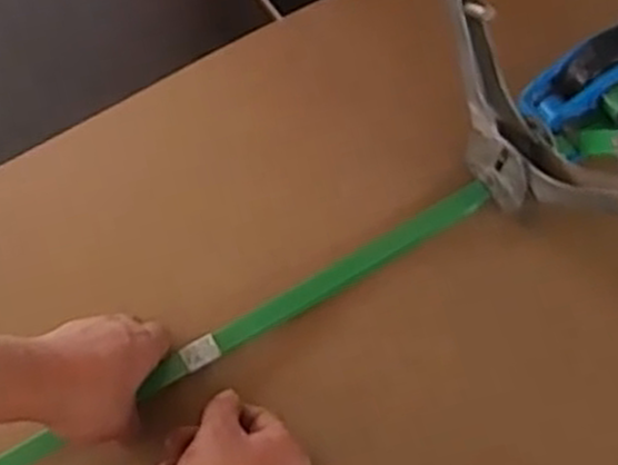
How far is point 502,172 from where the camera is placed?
63.6 centimetres

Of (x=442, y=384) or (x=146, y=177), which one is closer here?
(x=442, y=384)

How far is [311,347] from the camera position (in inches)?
24.69

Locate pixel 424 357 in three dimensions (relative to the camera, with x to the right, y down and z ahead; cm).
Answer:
(8.3, 9.0, 63.3)

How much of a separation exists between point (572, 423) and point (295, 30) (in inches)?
15.33

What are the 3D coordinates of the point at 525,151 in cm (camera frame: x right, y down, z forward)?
(15.5, -5.8, 62.0)

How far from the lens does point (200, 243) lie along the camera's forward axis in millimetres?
662

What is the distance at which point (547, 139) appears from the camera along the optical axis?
2.037 ft

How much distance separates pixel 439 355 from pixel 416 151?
0.536 ft

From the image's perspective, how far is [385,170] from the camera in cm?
68.3

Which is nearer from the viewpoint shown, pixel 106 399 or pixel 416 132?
pixel 106 399

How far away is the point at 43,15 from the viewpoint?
2.576ft

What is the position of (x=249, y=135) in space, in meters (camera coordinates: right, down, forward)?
(-0.049, -0.081, 0.706)

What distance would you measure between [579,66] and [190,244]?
338 mm

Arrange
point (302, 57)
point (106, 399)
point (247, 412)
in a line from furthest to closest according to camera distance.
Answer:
point (302, 57) → point (247, 412) → point (106, 399)

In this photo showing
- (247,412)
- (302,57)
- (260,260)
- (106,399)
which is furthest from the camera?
(302,57)

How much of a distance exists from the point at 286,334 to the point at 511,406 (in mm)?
165

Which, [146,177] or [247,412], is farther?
[146,177]

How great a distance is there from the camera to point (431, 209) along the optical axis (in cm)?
66.0

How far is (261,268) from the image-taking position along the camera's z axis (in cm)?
64.5

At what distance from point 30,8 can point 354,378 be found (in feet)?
1.52

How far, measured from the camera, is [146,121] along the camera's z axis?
714 millimetres

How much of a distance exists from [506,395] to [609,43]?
287 millimetres
